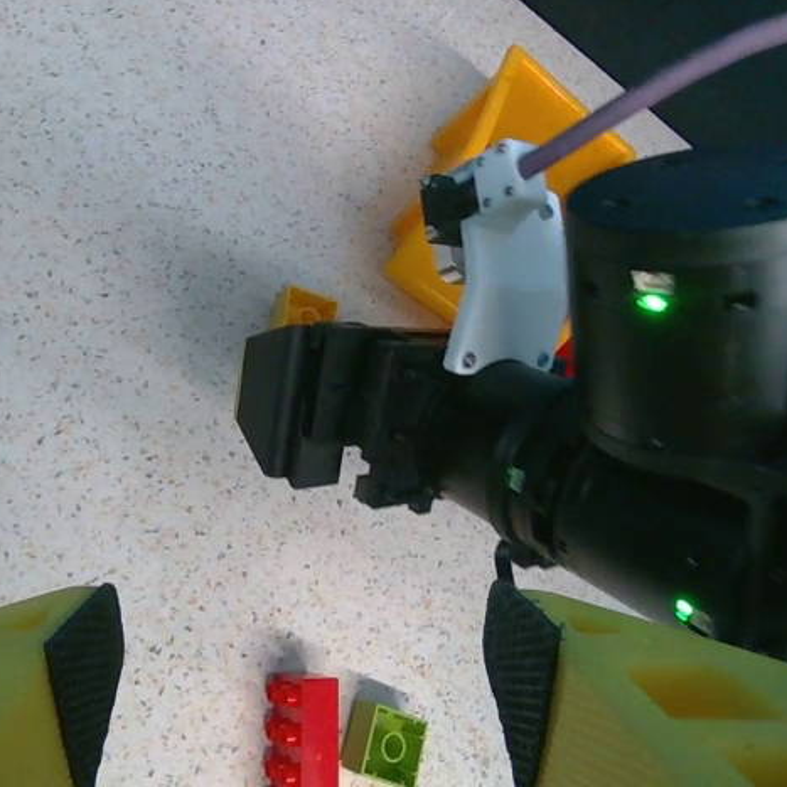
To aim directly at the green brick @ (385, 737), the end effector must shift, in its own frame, down.
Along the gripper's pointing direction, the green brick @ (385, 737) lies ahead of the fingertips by 13 cm.
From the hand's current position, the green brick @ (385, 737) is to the right.
